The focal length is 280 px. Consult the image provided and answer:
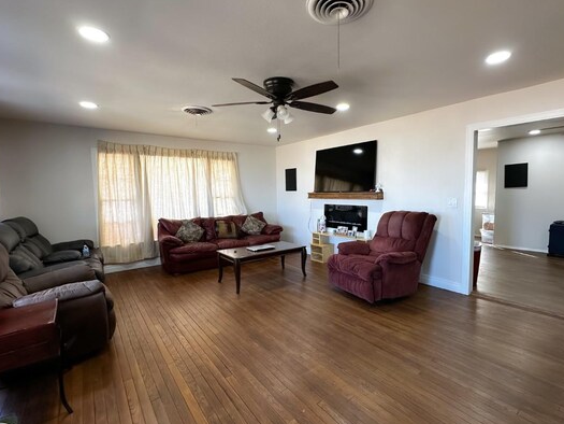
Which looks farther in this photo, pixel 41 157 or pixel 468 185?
pixel 41 157

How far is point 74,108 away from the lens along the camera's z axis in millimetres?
3821

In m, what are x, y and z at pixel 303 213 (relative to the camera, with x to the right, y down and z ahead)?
(0.54, 0.04, 6.38)

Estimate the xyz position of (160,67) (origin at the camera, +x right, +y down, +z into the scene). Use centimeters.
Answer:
(-107, -129, 257)

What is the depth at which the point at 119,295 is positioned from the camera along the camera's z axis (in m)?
4.03

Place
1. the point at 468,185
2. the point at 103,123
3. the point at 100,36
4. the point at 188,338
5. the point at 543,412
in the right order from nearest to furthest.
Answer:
the point at 543,412 < the point at 100,36 < the point at 188,338 < the point at 468,185 < the point at 103,123

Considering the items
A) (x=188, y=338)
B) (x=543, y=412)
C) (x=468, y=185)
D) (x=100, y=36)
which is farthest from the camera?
(x=468, y=185)

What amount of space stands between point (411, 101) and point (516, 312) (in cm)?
278

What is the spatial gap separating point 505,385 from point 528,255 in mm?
5037

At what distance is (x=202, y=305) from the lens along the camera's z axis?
3539mm

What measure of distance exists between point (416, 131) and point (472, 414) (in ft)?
11.6

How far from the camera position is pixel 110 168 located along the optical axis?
16.7 ft

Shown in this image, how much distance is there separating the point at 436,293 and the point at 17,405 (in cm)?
424

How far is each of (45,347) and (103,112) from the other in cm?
329

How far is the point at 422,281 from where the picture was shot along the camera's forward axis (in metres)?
4.05

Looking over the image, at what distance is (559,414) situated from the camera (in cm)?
157

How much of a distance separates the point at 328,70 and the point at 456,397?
2.79 metres

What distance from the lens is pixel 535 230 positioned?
5.71 meters

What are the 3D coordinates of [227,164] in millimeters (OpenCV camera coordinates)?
(-1191, -1070, 6302)

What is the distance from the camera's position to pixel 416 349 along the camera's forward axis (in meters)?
2.35

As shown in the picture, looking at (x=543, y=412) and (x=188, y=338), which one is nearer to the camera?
(x=543, y=412)

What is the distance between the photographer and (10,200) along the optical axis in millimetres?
4458
